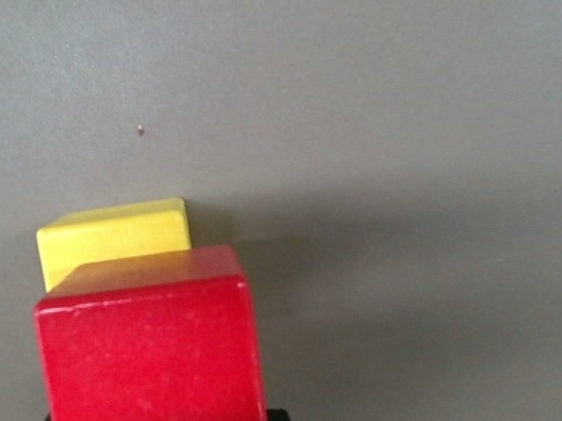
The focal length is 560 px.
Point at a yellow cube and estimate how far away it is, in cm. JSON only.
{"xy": [119, 238], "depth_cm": 19.9}
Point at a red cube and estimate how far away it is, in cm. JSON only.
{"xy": [153, 371], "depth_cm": 13.5}
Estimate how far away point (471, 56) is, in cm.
22.8
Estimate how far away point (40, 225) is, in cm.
23.2
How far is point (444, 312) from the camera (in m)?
0.244
